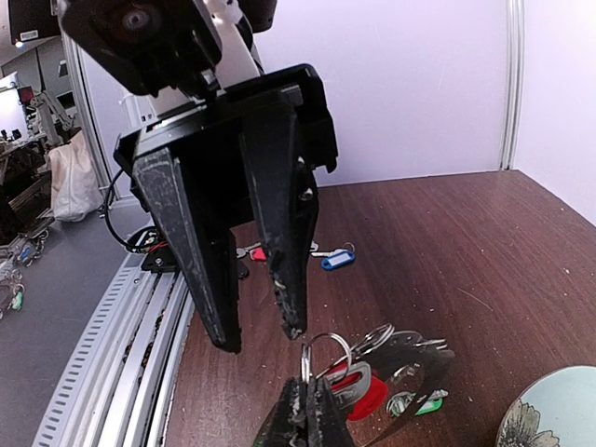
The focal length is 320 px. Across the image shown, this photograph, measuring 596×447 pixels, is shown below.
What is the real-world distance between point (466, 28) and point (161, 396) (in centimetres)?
83.8

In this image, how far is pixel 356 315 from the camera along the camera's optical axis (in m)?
0.346

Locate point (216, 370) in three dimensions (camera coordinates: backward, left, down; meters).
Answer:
(-0.295, 0.088, 0.154)

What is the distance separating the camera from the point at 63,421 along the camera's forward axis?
22.1 centimetres

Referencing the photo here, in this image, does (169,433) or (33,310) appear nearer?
(169,433)

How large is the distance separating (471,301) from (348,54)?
51.2cm

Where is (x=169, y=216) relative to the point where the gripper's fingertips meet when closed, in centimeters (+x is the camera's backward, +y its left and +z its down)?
(-1.4, 4.9, -5.6)

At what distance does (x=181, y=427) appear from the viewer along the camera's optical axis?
9.29 inches

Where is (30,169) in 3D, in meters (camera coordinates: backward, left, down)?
(-2.882, 3.373, -0.638)

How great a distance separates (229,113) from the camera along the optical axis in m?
0.119

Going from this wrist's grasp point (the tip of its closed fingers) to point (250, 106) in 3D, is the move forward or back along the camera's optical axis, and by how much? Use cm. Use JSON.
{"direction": "forward", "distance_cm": 2.6}

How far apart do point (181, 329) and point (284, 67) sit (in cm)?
51.4

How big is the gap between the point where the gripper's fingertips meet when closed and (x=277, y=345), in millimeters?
242

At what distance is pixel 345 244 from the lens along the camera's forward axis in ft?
1.521

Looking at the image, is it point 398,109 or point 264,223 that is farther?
point 398,109

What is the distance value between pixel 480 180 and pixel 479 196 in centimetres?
8.2

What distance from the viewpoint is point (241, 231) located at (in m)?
0.529

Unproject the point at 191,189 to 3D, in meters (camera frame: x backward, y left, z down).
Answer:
(-0.118, 0.043, -0.012)

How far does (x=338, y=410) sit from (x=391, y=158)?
68.6 cm

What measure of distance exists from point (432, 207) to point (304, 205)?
461mm

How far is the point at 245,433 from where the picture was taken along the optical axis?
0.762 feet

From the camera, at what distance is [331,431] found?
0.062 meters

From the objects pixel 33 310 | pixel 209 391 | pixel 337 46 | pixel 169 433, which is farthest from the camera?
pixel 337 46

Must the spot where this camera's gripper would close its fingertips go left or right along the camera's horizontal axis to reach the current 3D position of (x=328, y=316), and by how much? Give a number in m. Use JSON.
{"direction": "right", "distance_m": 0.028}

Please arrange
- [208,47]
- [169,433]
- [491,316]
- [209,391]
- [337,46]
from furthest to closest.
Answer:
[337,46] > [491,316] > [209,391] > [169,433] > [208,47]

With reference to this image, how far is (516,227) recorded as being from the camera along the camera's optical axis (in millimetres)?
452
